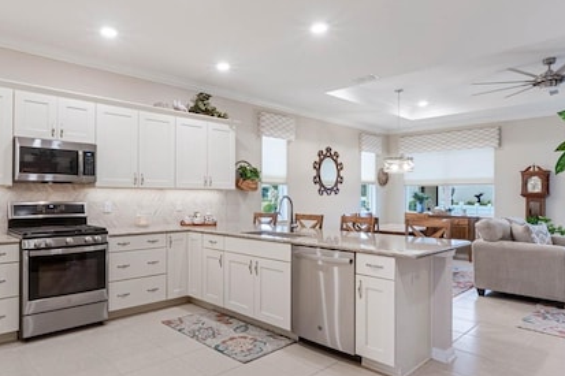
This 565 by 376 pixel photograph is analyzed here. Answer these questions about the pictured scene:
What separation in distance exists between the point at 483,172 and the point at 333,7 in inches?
238

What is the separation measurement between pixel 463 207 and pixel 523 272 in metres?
3.62

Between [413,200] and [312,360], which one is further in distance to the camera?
[413,200]

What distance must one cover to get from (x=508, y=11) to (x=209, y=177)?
137 inches

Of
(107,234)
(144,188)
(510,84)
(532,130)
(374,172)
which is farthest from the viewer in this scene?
(374,172)

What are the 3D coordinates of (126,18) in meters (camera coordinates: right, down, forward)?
(-1.36, -1.47, 3.40)

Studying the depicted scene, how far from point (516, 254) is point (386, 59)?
2.78 meters

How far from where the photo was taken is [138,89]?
15.6 feet

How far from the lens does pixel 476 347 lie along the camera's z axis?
11.7ft

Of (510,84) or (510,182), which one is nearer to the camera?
(510,84)

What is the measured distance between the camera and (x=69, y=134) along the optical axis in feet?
12.7

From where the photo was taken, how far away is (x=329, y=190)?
25.1ft

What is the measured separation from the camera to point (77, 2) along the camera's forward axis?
3.08m

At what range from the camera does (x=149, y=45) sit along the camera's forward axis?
4.01 meters

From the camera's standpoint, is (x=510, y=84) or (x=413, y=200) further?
(x=413, y=200)

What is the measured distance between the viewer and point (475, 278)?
537 cm

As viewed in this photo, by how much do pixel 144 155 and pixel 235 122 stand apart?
1.45 meters

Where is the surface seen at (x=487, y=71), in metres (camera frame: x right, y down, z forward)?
(2.62, -1.50, 5.58)

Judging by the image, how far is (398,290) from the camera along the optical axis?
2901mm

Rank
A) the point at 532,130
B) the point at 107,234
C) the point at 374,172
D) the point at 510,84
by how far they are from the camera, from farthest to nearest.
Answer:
the point at 374,172 > the point at 532,130 > the point at 510,84 > the point at 107,234

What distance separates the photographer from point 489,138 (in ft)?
26.3

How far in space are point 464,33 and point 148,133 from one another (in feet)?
11.1

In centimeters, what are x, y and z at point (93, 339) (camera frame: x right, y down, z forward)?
(-169, 136, 337)
